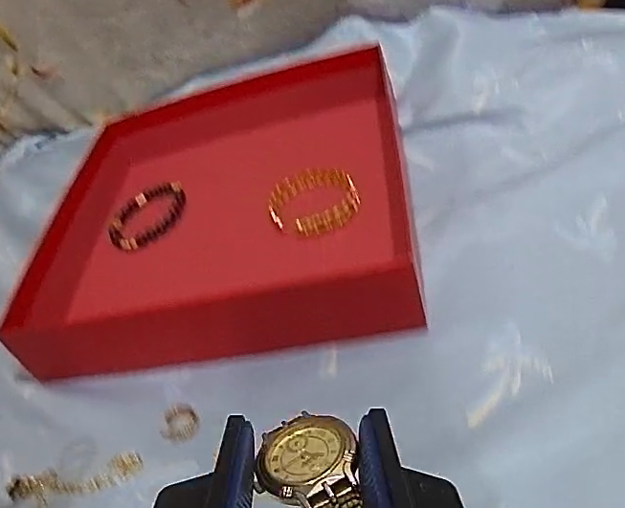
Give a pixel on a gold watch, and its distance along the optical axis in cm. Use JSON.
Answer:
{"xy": [308, 457], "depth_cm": 11.6}

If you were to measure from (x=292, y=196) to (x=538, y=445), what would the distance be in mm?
240

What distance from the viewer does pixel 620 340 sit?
0.798 feet

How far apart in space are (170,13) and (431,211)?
0.36 meters

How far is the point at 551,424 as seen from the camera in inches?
8.84

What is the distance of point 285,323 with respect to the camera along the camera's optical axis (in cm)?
28.7

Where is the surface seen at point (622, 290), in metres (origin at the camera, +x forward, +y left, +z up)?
(0.266, -0.154, -0.016)

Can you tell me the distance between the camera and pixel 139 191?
47.2cm

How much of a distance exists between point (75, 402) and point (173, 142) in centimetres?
25.4

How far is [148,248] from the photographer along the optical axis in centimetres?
41.0

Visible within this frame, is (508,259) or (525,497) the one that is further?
(508,259)

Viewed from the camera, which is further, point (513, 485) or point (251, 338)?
point (251, 338)

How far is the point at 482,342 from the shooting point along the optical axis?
0.890ft

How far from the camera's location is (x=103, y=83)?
2.018 ft

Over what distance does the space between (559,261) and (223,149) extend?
0.29m

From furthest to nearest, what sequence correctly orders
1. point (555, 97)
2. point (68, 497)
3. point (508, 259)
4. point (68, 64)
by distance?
point (68, 64) > point (555, 97) > point (508, 259) > point (68, 497)

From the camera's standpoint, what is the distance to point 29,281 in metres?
0.35

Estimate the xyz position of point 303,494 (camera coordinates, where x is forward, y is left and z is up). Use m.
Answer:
(0.111, 0.002, -0.048)
